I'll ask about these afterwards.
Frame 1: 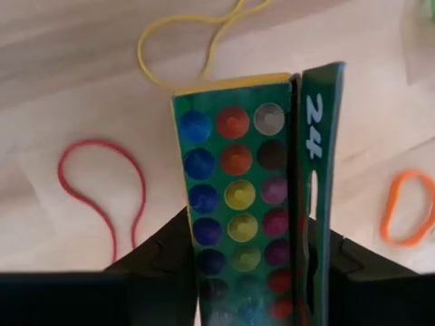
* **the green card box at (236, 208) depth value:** 7.5 centimeters.
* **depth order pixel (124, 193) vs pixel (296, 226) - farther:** Pixel (124, 193).
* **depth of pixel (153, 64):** 15.1 centimeters.
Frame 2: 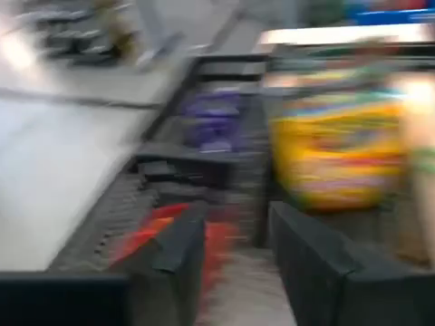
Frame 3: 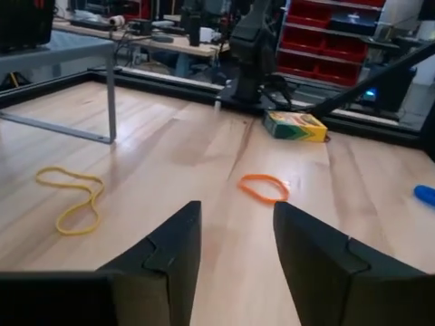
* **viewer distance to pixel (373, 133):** 58.2 centimeters.
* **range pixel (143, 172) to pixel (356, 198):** 27.1 centimeters.
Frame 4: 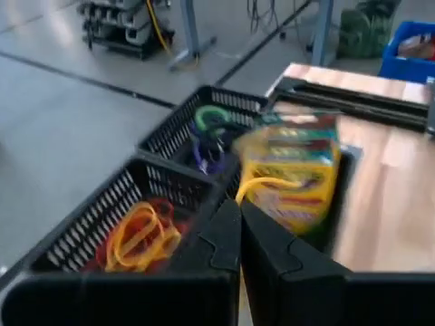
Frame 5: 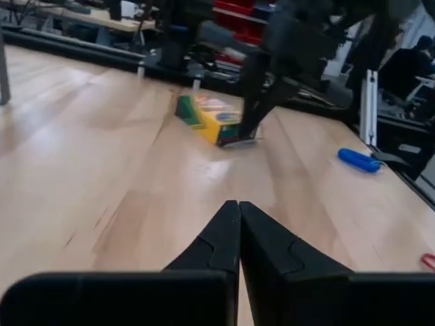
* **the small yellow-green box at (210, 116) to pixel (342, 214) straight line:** 18.6 centimeters.
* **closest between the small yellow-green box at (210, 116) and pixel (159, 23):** The small yellow-green box at (210, 116).
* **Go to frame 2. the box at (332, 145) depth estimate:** 19.1 centimeters.
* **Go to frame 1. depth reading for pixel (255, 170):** 7.3 centimeters.
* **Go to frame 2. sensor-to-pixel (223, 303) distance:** 34.1 centimeters.
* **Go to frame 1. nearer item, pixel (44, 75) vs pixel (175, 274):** Pixel (175, 274).
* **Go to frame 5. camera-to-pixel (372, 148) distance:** 50.5 centimeters.
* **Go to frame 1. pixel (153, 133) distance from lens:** 15.8 centimeters.
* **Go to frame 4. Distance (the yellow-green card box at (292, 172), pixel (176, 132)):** 19.7 centimeters.
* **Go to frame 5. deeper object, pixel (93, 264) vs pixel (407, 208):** Pixel (407, 208).
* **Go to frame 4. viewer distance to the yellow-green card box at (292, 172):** 24.3 centimeters.
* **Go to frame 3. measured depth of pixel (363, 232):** 31.7 centimeters.
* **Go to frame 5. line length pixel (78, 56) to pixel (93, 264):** 50.3 centimeters.
